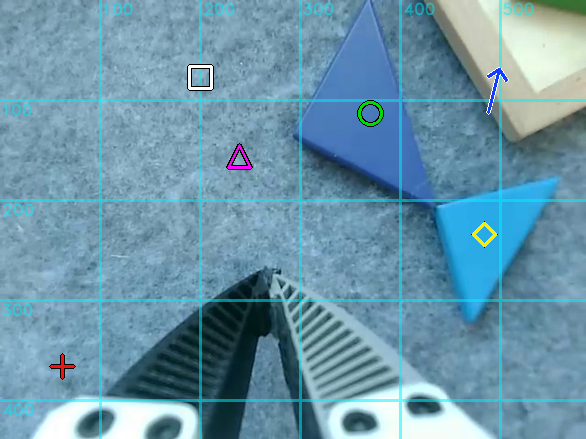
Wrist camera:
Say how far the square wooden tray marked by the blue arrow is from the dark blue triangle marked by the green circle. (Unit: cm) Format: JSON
{"answer_cm": 3.7}
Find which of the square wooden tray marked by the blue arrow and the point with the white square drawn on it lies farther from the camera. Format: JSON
{"answer": "point with the white square drawn on it"}
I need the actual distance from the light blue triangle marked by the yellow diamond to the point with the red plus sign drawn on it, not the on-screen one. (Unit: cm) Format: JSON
{"answer_cm": 14.4}
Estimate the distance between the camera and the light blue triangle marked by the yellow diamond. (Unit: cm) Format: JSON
{"answer_cm": 11.4}
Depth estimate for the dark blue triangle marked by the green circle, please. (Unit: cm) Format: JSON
{"answer_cm": 12.2}
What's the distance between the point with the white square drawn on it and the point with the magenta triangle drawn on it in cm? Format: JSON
{"answer_cm": 3.1}
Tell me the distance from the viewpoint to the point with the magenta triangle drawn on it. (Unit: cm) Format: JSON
{"answer_cm": 13.7}
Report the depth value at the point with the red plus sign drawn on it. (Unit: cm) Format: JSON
{"answer_cm": 14.4}
